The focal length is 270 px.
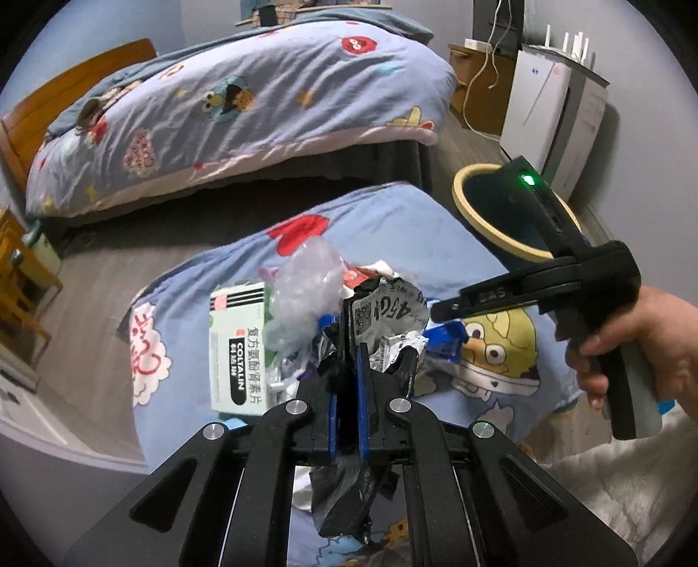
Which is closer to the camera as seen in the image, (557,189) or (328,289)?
(328,289)

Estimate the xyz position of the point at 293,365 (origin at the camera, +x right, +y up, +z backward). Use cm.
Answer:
(-4.8, -6.7, -22.3)

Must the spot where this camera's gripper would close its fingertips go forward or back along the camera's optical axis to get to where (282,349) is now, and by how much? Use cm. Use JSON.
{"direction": "forward", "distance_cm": 9.7}

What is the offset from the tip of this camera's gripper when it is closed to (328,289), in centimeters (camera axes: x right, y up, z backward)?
(-1.7, 3.4, -9.8)

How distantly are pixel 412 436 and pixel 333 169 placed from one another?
620 mm

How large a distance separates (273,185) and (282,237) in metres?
0.594

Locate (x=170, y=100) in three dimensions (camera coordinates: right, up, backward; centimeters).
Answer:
(-47.0, 49.4, -45.5)

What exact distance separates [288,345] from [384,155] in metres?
0.489

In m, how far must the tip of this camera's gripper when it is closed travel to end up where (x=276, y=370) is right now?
0.120

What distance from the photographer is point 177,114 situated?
0.478 meters

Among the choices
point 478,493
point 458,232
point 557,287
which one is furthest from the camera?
point 458,232

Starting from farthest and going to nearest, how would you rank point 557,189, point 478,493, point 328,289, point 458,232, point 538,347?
point 557,189 > point 458,232 > point 538,347 > point 328,289 > point 478,493

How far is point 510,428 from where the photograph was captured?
0.212 meters

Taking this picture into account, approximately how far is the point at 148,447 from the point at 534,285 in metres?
0.390

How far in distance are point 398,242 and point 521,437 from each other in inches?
11.69

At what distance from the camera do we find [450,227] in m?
0.381

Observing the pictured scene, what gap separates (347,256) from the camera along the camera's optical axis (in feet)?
1.172

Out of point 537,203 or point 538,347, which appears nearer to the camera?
point 537,203

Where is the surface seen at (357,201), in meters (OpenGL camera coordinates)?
(0.013, 0.139, -0.418)

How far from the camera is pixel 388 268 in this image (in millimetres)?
292

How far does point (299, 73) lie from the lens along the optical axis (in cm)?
42.5

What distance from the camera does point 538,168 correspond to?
748 millimetres

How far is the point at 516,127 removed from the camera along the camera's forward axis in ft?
2.728

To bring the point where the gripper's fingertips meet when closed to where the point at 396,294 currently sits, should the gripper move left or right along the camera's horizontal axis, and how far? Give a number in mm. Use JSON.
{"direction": "right", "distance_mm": 26}

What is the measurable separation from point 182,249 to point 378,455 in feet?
2.814

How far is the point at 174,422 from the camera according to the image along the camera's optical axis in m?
0.225

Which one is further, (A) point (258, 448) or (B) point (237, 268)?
(B) point (237, 268)
